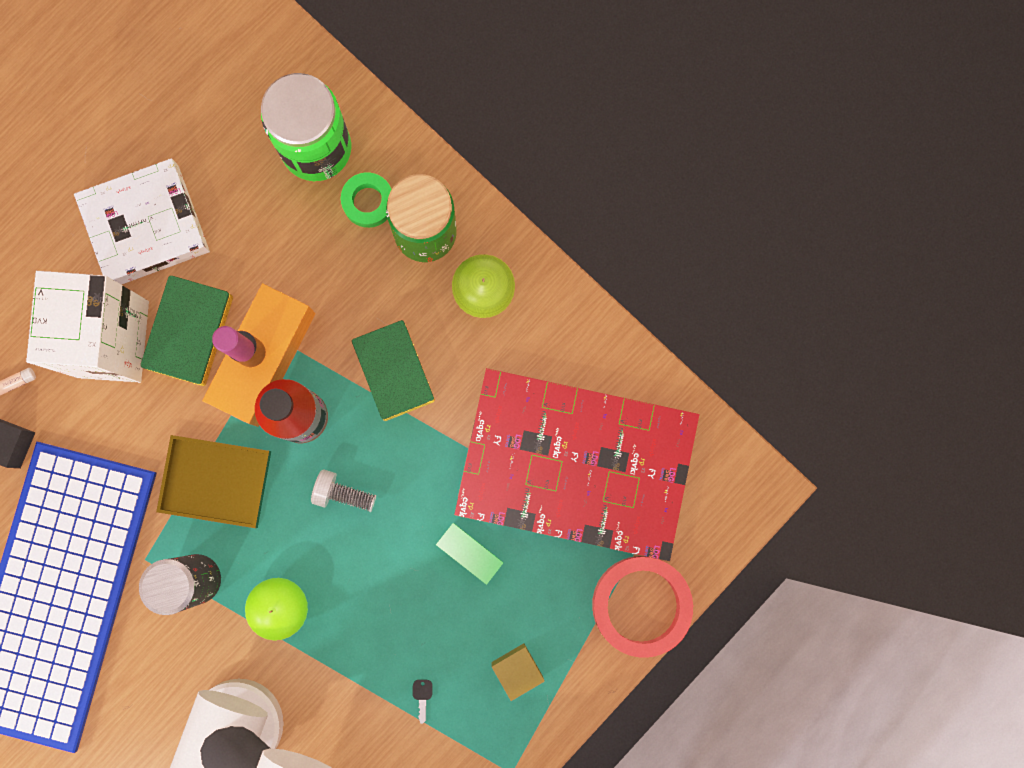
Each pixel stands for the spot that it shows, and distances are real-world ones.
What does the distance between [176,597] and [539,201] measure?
1261 millimetres

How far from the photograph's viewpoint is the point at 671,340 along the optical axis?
228.0 cm

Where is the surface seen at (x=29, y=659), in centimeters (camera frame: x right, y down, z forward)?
(-50.2, 28.7, 132.5)

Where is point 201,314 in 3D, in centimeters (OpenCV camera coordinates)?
(-33.0, -7.4, 135.2)

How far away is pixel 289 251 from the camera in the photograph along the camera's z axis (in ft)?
4.55

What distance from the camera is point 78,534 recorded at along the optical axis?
1.34 meters

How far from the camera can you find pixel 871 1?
92.40 inches

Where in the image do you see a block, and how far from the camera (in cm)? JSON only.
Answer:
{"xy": [280, 343], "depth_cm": 132.1}

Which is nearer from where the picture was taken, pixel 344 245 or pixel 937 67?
pixel 344 245

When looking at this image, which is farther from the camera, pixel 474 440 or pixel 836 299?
pixel 836 299

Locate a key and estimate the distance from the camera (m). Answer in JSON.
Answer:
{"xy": [422, 696], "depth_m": 1.342}

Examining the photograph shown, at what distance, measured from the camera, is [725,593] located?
2.24m

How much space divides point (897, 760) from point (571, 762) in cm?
101.3

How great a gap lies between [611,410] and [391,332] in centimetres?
24.8

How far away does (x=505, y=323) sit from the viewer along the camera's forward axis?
1.39 m

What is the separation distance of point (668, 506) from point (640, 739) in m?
0.99

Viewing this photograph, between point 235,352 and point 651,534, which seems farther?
point 651,534

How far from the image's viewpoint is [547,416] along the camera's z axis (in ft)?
4.45

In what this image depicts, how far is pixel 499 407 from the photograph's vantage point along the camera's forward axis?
1357 mm
